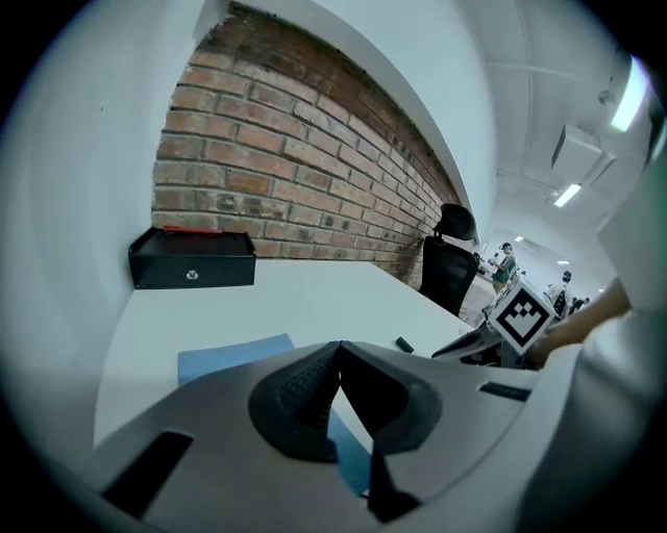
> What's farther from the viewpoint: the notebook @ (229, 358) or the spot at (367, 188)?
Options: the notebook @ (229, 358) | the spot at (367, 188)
the spot at (367, 188)
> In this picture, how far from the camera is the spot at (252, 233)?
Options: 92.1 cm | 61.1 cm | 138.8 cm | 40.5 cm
40.5 cm
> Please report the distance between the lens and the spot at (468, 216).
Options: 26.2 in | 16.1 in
26.2 in
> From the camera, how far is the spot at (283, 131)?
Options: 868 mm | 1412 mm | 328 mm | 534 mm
328 mm
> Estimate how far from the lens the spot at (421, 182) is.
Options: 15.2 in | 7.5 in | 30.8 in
30.8 in
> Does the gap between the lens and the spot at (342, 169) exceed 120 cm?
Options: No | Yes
No
